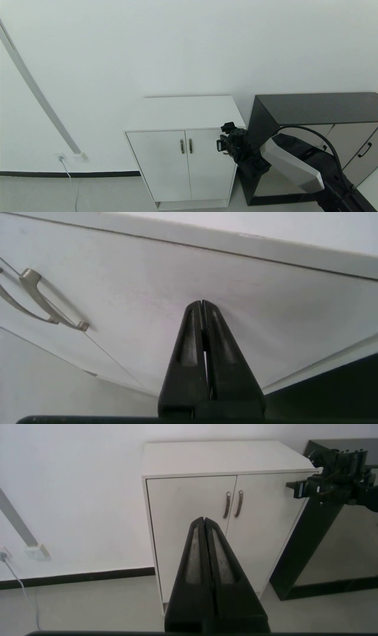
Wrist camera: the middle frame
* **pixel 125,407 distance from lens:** 82.2cm
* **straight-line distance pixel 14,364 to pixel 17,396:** 16.0cm
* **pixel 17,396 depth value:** 83.8cm
